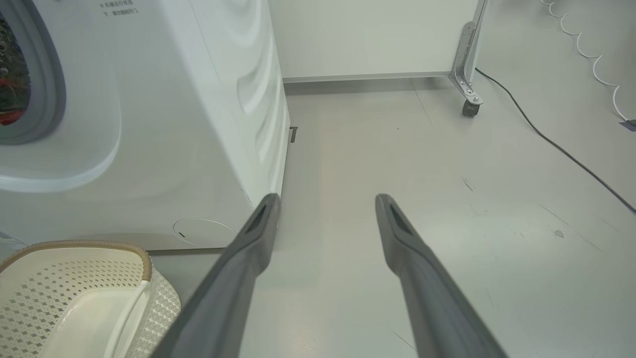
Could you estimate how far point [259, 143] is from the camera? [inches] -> 16.3
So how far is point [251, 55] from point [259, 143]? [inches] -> 5.4
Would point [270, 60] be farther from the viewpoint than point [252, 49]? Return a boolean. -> true
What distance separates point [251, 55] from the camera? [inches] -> 15.1
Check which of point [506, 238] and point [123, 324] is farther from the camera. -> point [506, 238]
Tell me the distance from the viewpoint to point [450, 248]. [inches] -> 18.5
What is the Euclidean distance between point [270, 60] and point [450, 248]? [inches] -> 20.6
